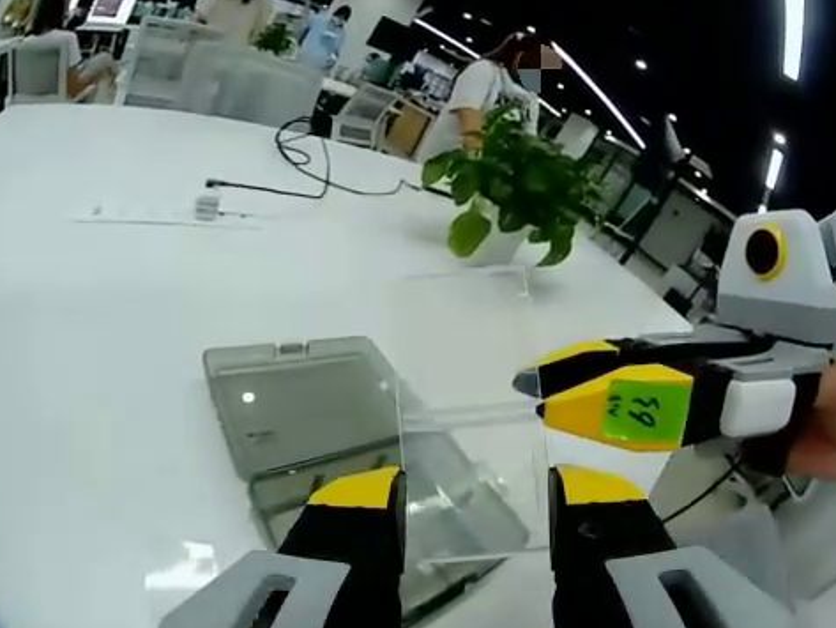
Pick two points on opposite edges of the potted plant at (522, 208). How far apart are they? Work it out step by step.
Real span ≈ 29.5 cm
Edge pixels: (445, 152), (572, 245)
Span in pixels = sqrt((572 - 445)^2 + (245 - 152)^2) = 157 px
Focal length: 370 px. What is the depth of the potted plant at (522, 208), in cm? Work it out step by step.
Distance from the camera = focal length * real span / span in pixels = 370 * 29.5 / 157 = 69.5 cm
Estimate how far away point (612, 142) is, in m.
4.91
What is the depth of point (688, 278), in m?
5.14
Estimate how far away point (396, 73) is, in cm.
334.6
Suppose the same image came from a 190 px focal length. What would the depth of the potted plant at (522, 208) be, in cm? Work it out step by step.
Distance from the camera = focal length * real span / span in pixels = 190 * 29.5 / 157 = 35.7 cm
